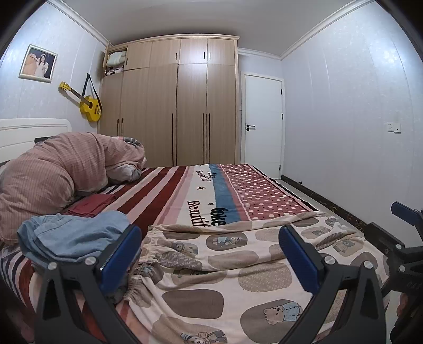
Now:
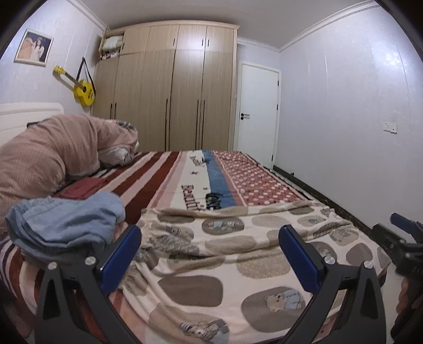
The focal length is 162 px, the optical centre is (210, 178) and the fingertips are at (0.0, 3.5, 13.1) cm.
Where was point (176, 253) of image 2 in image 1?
[180, 269]
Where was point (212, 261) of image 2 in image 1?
[215, 276]
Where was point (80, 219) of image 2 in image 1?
[89, 237]
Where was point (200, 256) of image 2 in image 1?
[203, 271]
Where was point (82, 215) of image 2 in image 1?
[91, 233]
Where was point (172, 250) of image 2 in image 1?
[176, 265]
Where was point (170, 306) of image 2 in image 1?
[172, 317]
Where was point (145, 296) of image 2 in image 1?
[149, 308]
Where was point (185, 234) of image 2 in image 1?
[190, 250]
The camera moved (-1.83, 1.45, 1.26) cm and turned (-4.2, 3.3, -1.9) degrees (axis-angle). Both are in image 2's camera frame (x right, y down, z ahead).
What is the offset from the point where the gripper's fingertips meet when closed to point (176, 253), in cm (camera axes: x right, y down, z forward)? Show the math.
In image 1: (180, 269)
Lens distortion: too large to triangulate
Estimated depth ≈ 28.7 cm
Right of the camera ≈ -6.6 cm
Down from the camera ≈ 14.7 cm
Offset = (right, down, depth) - fingertips = (-6.6, 14.7, 28.7) - (0.0, 3.5, 13.1) = (-6.6, 11.2, 15.6) cm
Between the fingers? no
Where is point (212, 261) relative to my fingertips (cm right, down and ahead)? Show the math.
In image 1: (215, 276)
Lens distortion: too large to triangulate
Estimated depth ≈ 28.3 cm
Right of the camera ≈ 0.4 cm
Down from the camera ≈ 16.1 cm
Offset = (right, down, depth) - fingertips = (0.4, 16.1, 28.3) - (0.0, 3.5, 13.1) = (0.4, 12.6, 15.2) cm
Between the fingers? no
